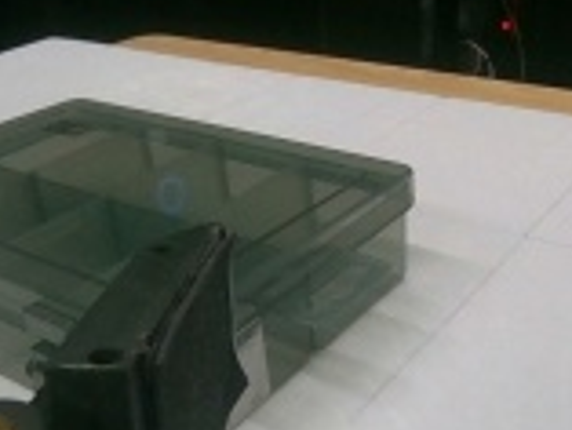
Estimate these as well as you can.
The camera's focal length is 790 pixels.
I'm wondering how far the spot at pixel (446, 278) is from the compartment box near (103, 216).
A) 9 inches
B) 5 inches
B
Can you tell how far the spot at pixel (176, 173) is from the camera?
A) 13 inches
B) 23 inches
A
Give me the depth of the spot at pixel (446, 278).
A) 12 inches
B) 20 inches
A
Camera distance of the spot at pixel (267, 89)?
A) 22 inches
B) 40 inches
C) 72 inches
A
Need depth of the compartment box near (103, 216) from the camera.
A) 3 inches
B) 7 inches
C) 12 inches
C
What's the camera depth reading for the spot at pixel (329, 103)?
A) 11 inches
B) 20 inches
B
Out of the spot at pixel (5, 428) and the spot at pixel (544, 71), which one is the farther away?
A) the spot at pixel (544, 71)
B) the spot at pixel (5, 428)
A
